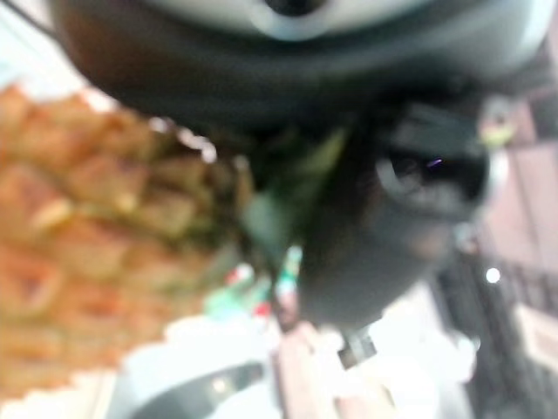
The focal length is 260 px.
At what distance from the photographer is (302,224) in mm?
87

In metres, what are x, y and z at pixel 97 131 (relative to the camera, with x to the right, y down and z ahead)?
(-0.067, -0.031, 0.091)

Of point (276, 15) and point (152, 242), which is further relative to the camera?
point (152, 242)

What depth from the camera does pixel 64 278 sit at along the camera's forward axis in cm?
7.7

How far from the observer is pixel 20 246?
0.070m

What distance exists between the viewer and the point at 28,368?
0.074 metres

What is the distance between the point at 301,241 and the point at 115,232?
5.8 cm

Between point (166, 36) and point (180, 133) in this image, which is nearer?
point (166, 36)

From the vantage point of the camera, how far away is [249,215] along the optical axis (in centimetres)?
9.0

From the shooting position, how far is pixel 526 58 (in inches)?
2.10

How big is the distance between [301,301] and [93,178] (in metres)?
0.072

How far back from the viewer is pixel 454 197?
0.162 feet

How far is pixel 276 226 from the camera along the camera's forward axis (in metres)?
0.090

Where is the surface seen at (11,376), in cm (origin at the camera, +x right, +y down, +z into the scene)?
(-8.0, 4.4, 7.2)

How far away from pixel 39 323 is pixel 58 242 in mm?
23

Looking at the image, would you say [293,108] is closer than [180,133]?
Yes

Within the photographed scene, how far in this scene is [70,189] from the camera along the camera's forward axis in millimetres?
76

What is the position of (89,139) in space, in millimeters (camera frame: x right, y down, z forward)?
(-68, -27, 89)

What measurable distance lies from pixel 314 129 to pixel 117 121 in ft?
0.238

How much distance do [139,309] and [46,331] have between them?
0.077 ft
